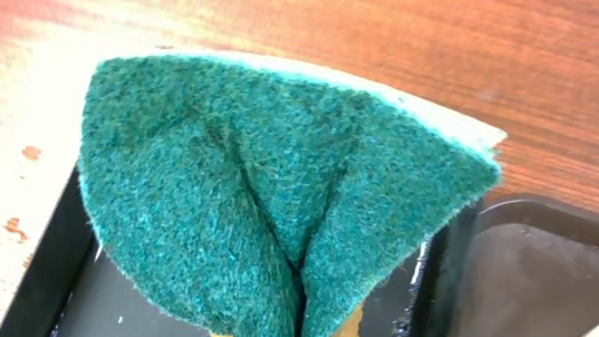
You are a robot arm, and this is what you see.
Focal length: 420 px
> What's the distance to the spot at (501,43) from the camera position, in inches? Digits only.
10.7
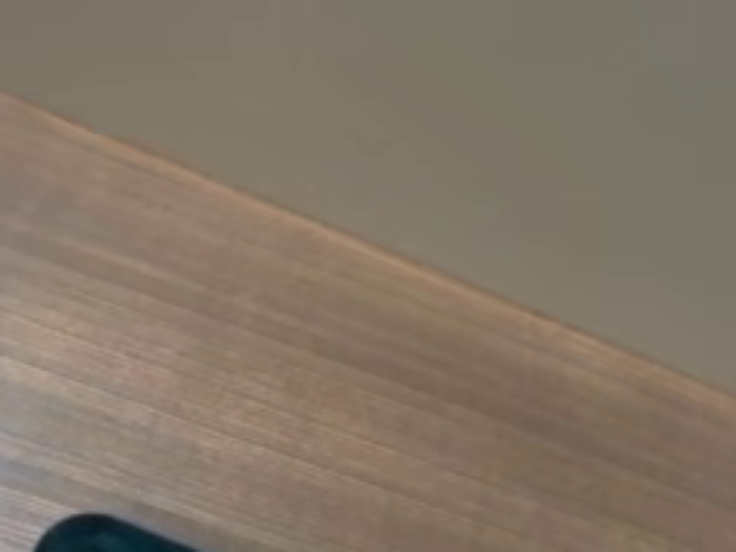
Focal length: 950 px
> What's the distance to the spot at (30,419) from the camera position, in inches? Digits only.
18.7
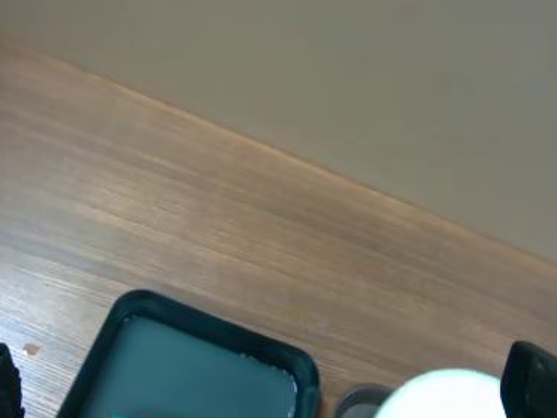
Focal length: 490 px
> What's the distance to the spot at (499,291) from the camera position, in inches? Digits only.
23.4
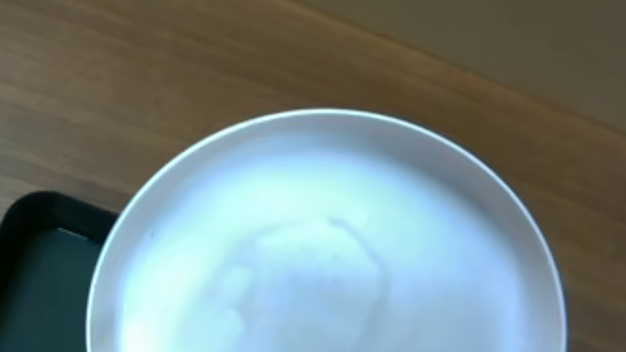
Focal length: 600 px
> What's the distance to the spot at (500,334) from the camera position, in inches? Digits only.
9.6
